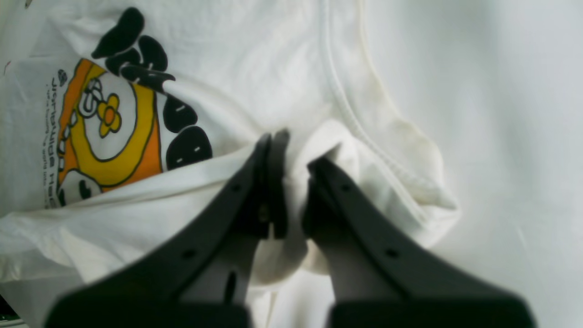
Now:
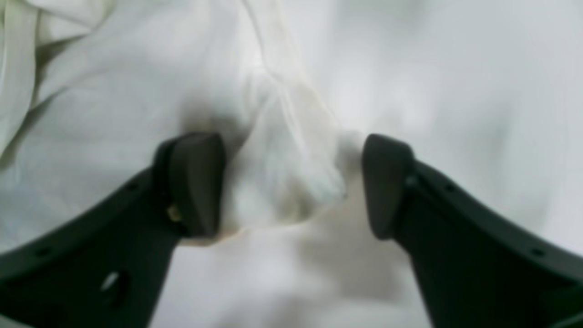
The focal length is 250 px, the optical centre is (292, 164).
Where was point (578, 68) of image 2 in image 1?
out of view
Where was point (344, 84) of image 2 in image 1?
[435, 102]
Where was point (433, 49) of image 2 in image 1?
[518, 54]
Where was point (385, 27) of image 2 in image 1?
[464, 48]
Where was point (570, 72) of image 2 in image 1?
out of view
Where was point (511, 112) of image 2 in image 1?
out of view
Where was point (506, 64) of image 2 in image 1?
out of view
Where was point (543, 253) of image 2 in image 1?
on the gripper
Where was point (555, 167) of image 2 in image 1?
out of view
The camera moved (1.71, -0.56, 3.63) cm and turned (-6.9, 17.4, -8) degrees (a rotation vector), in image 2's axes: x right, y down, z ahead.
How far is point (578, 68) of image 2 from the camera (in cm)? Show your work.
Match in image 1: out of view, so can't triangulate
Depth: about 12.0 cm
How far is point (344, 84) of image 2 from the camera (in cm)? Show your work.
Match in image 1: (435, 102)
Lens distortion: small
Without the rotation = (435, 102) rotated by (6.9, -17.4, 8) degrees = (358, 92)
Disparity in x = 358 - 344 = 14 px
Pixels from centre = 358 - 292 = 66 px
Depth = (focal length * move right - pixels from centre * move ahead) / disparity = (250 * 1.71 - 66 * 3.63) / 14 = (427.5 - 239.58) / 14 = 187.92 / 14 = 13.4 cm
